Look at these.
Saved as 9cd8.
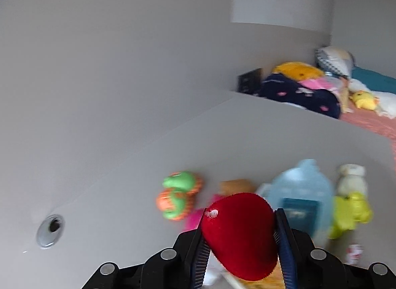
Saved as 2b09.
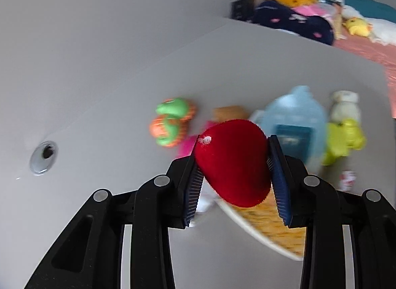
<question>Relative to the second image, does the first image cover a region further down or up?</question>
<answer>Up</answer>
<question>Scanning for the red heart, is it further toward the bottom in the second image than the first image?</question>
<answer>No</answer>
